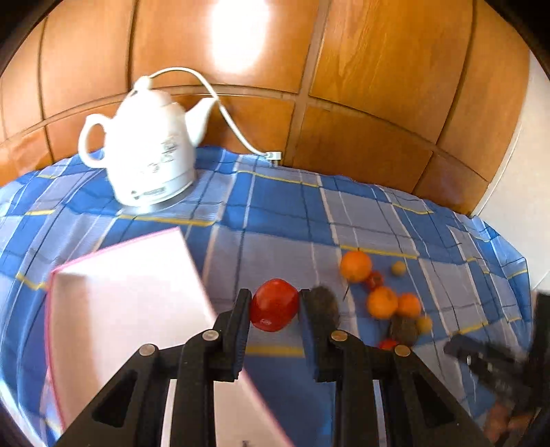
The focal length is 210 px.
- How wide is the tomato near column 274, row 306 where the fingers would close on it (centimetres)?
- Around 2.6 cm
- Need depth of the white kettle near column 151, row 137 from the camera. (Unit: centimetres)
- Around 21.8 cm
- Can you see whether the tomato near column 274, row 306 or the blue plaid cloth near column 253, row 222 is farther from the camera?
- The blue plaid cloth
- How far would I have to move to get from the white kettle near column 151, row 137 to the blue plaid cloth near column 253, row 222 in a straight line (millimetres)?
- Around 186 mm
